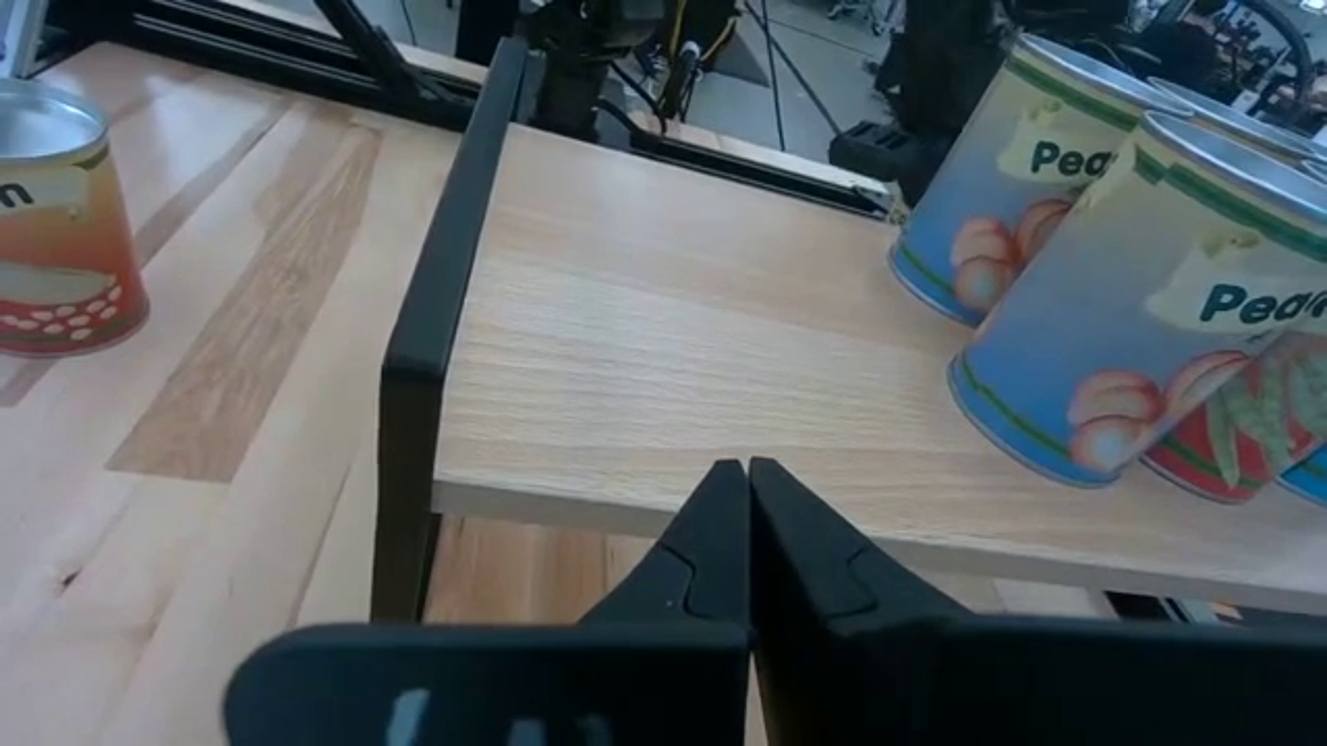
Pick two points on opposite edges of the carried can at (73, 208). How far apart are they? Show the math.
Real size ~ 11.2 cm
Opposite edges: (73, 96), (73, 353)
Size in pixels = 353 - 96 = 257 px
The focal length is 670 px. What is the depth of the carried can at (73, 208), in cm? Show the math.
Distance = focal length * real size / size in pixels = 670 * 11.2 / 257 = 29.2 cm
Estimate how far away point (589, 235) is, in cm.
23.5
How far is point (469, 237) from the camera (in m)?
0.16
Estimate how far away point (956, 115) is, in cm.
45.6
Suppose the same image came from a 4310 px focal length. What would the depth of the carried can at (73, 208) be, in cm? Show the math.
Distance = focal length * real size / size in pixels = 4310 * 11.2 / 257 = 187.8 cm
